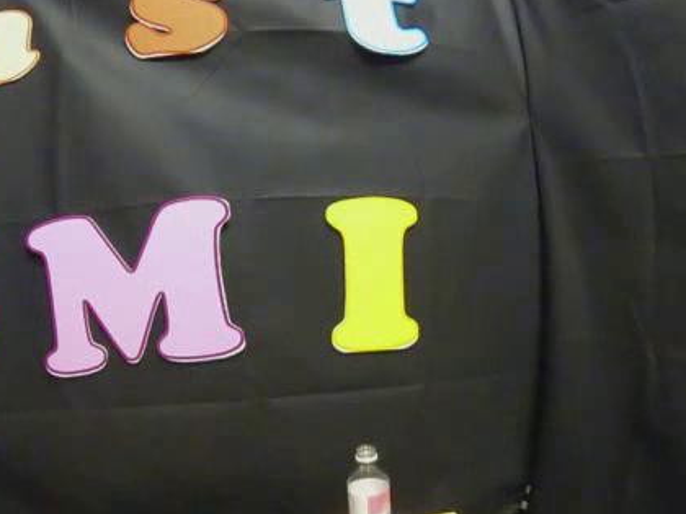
Give me the depth of the spot at <227, 229>.
A: 59.6 cm
B: 40.4 cm
C: 129.3 cm
D: 87.7 cm
D
From where this photo was taken, how far away is the spot at <374, 124>?
A: 46.6 cm
B: 95.7 cm
B
Give me the depth of the spot at <559, 131>.
A: 66.8 cm
B: 98.5 cm
C: 145.3 cm
B
Estimate how far from the lens the spot at <505, 92> is.
A: 103.8 cm
B: 217.5 cm
C: 150.3 cm
D: 71.7 cm
A
